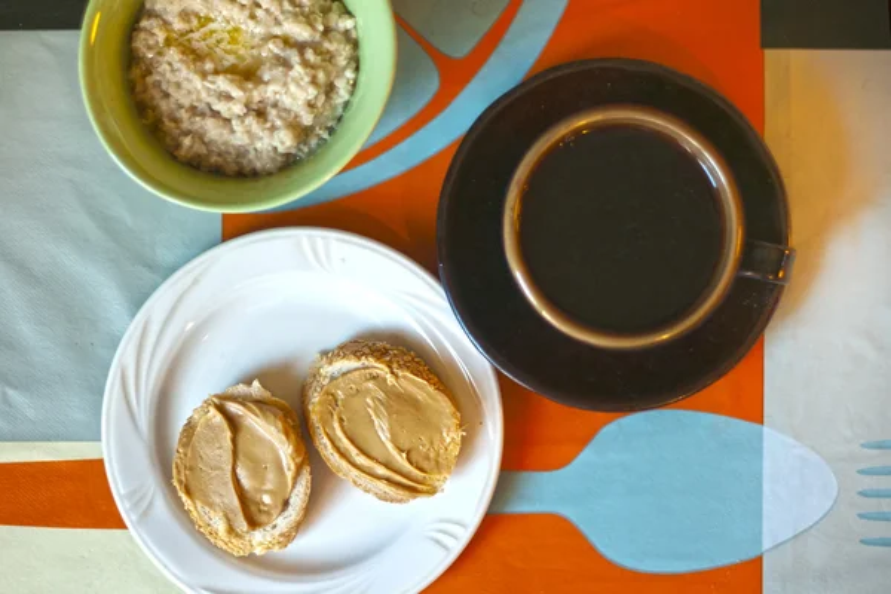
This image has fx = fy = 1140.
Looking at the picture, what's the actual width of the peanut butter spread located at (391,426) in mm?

47 mm

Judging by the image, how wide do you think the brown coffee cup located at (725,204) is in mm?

117 mm

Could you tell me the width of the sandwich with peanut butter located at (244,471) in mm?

58 mm

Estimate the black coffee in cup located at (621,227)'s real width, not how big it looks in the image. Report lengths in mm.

87 mm

